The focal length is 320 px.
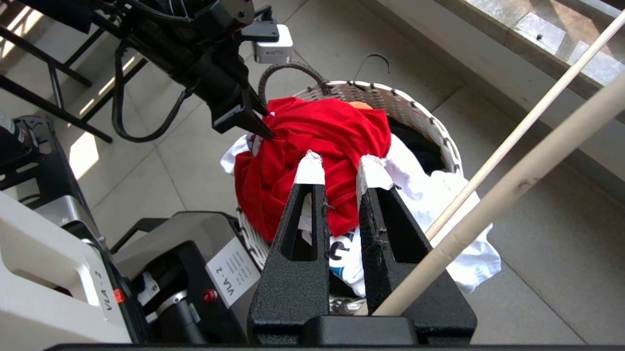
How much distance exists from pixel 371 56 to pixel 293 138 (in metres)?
0.577

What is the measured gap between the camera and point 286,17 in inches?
42.03

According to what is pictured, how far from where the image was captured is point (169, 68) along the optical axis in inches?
12.24

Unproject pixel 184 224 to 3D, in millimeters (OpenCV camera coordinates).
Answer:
(-288, 107, 697)

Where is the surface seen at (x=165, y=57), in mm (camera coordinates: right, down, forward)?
(-143, -113, 302)

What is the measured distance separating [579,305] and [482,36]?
52.6 cm

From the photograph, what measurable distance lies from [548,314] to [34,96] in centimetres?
152.2

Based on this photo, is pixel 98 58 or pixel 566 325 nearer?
pixel 566 325

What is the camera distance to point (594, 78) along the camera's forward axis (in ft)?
1.427

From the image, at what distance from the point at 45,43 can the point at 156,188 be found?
3.078 ft

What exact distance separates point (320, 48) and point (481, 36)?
0.516m

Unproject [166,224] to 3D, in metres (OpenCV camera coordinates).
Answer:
(-0.343, 0.112, 0.732)

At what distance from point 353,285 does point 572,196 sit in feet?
1.686

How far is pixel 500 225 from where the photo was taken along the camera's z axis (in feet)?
2.238

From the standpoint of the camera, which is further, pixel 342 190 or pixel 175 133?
pixel 175 133

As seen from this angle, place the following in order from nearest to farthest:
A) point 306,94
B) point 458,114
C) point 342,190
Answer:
point 342,190 → point 306,94 → point 458,114

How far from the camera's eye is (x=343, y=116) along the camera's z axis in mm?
454

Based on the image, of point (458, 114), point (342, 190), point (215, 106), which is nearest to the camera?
point (215, 106)

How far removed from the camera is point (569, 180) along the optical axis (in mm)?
637

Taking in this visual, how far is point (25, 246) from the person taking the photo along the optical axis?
1.080ft

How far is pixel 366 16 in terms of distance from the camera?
934 mm

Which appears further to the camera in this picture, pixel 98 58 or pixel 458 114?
pixel 98 58

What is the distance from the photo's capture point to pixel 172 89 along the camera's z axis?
1.191 metres
